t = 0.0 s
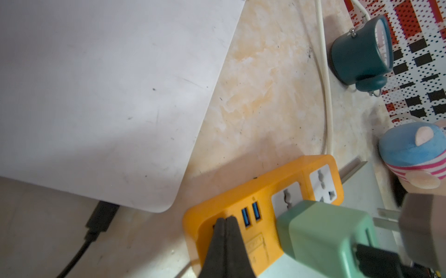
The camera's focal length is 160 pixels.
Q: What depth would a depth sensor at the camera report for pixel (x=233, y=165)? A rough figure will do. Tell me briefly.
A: Pixel (x=233, y=165) sits 14 centimeters from the camera.
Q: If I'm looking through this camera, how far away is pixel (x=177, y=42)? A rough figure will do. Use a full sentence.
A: In this image, the depth of pixel (x=177, y=42) is roughly 12 centimeters.
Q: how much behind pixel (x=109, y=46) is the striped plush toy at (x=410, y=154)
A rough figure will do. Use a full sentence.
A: In this image, the striped plush toy at (x=410, y=154) is behind pixel (x=109, y=46) by roughly 14 centimeters.
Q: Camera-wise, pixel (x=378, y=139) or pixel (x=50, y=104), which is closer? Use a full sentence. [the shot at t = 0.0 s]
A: Between pixel (x=378, y=139) and pixel (x=50, y=104), the one closer to the camera is pixel (x=50, y=104).
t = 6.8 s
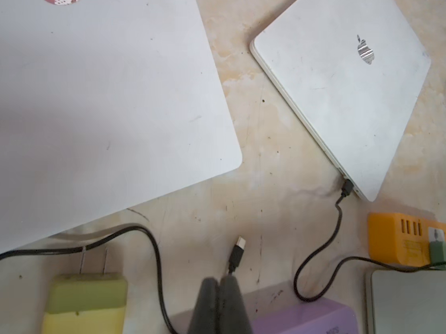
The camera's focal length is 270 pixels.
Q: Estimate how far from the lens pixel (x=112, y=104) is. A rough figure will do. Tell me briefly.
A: Measured from the camera, pixel (x=112, y=104) is 18 centimeters away.
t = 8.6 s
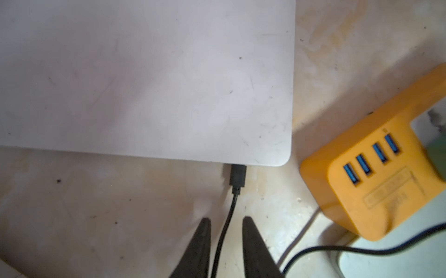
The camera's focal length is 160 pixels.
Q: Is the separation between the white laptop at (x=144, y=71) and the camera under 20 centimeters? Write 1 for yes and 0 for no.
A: 1
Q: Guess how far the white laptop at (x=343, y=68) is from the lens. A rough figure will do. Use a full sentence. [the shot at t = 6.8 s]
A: Measured from the camera, the white laptop at (x=343, y=68) is 32 centimeters away.
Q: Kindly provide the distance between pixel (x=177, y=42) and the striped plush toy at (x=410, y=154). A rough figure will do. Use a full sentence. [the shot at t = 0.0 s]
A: The vector from pixel (x=177, y=42) to the striped plush toy at (x=410, y=154) has a length of 36 centimeters.
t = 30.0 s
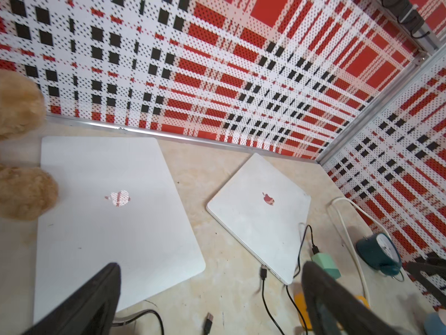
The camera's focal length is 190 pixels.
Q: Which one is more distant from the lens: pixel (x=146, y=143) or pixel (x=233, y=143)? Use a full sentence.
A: Of pixel (x=146, y=143) and pixel (x=233, y=143), the one farther from the camera is pixel (x=233, y=143).
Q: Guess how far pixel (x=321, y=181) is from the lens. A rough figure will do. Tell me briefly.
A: The distance from the camera to pixel (x=321, y=181) is 72 centimeters.
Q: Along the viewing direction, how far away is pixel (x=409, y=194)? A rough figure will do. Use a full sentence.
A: Relative to the camera, pixel (x=409, y=194) sits at a depth of 65 centimeters.
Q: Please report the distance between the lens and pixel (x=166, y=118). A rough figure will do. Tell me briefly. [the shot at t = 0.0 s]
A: The camera's distance to pixel (x=166, y=118) comes out to 11 centimeters.
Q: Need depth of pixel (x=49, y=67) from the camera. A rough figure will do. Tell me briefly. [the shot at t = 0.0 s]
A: Pixel (x=49, y=67) is at a depth of 8 centimeters.
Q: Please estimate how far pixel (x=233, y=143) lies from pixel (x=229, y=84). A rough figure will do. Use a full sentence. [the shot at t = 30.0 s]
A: The segment joining pixel (x=233, y=143) and pixel (x=229, y=84) has a length of 20 centimeters.
